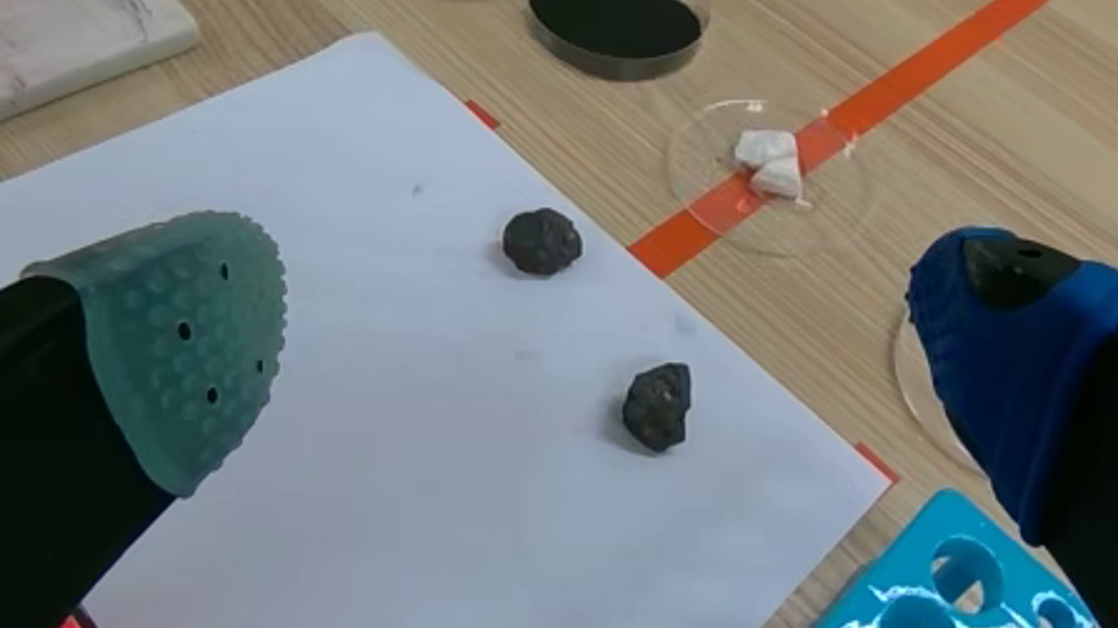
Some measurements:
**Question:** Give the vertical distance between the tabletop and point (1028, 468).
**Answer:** 21.6cm

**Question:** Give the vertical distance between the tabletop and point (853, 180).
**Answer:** 0.0cm

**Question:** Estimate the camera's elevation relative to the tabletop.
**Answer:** 30.3cm

